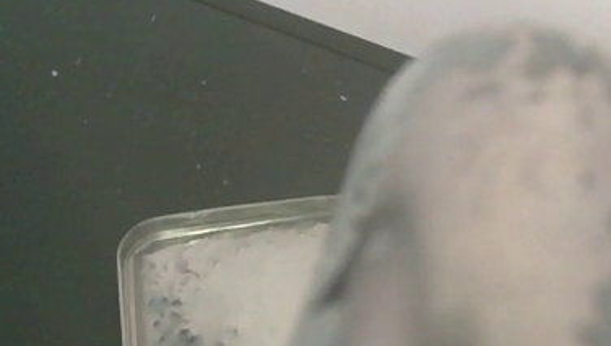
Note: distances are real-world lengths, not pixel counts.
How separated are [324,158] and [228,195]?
0.06m

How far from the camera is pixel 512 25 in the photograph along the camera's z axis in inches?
16.82

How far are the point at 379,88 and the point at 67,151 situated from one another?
185 millimetres

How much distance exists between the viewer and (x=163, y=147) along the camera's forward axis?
0.42 m

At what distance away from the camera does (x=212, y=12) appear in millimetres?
502

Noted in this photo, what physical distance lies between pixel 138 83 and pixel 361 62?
138 mm

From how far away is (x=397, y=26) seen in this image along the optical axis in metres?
0.48

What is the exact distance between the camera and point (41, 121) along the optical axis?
440 millimetres

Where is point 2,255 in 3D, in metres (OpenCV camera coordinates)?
(-0.148, 0.043, 0.380)

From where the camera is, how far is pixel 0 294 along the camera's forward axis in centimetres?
36.5

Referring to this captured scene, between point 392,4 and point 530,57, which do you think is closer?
point 530,57

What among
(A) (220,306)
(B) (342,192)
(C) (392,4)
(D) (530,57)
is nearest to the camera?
(A) (220,306)

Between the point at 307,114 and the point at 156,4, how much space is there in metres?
0.14

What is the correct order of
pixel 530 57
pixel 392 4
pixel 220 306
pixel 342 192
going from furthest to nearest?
pixel 392 4
pixel 530 57
pixel 342 192
pixel 220 306

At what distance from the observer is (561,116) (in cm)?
40.8

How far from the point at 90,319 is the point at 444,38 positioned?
0.27m

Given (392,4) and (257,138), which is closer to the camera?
(257,138)

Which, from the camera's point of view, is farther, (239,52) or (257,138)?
(239,52)

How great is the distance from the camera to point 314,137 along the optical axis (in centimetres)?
42.6

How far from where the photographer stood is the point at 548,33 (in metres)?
0.42

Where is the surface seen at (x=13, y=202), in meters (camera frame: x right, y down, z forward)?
(-0.150, 0.017, 0.402)

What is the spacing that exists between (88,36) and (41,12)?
0.04m

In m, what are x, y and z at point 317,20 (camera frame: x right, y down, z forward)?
(0.011, -0.106, 0.510)
